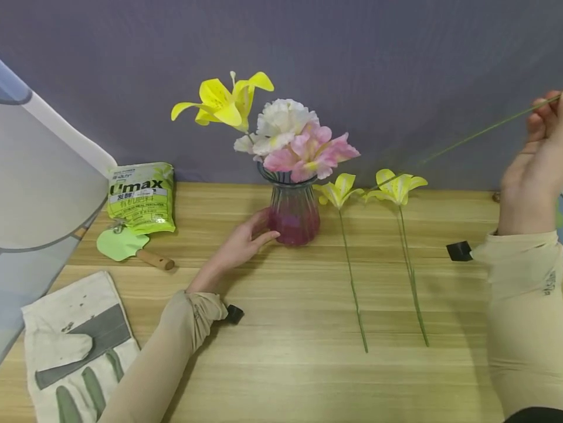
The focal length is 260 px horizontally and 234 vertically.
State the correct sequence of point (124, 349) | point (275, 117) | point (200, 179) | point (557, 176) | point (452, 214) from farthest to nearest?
point (200, 179), point (452, 214), point (124, 349), point (275, 117), point (557, 176)

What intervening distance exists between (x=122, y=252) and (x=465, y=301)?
65.5 centimetres

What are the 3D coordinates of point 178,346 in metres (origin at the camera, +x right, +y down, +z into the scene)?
(-0.140, 0.207, 0.389)

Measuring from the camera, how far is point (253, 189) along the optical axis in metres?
0.661

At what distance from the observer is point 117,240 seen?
577 mm

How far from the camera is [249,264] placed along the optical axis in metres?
0.533

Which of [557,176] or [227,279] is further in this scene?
[227,279]

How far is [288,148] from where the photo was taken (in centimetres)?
35.6

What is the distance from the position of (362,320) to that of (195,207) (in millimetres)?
436

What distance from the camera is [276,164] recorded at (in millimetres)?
350

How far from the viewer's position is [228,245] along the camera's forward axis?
1.524ft

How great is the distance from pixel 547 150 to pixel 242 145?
38.0cm

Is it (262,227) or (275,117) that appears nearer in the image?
(275,117)

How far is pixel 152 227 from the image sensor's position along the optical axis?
1.883 feet

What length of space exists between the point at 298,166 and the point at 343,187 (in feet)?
0.748

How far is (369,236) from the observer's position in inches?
21.60

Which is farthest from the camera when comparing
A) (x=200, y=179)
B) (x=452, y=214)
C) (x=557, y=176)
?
(x=200, y=179)

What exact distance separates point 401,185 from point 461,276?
23.1 cm

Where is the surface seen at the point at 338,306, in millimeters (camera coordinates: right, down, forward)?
(102, 187, 462)

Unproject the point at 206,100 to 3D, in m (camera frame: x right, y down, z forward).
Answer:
(-0.096, -0.160, 0.361)

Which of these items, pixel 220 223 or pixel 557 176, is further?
pixel 220 223

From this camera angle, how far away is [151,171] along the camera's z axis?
644mm

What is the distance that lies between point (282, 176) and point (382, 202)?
0.315 m
